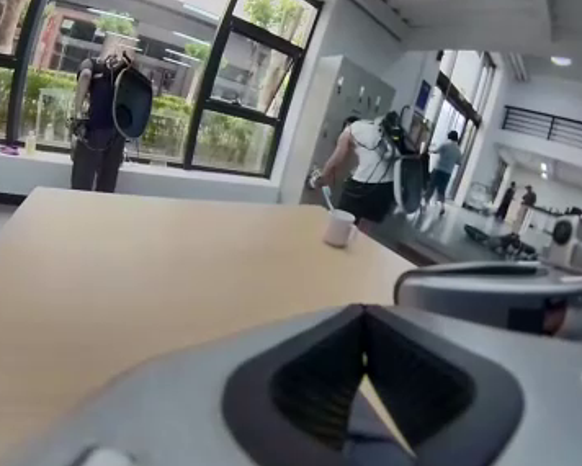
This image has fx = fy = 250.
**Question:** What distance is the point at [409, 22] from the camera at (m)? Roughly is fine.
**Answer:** 2.1 m

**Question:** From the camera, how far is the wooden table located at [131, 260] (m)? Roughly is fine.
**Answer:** 0.5 m

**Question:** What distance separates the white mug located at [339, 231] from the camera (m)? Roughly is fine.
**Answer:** 0.7 m

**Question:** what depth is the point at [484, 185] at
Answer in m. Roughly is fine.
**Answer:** 4.7 m

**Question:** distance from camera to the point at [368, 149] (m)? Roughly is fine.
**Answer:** 1.6 m

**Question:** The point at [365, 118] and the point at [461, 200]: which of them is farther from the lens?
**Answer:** the point at [461, 200]

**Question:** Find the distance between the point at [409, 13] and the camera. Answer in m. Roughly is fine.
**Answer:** 1.9 m

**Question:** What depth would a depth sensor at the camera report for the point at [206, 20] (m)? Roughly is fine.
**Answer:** 1.7 m

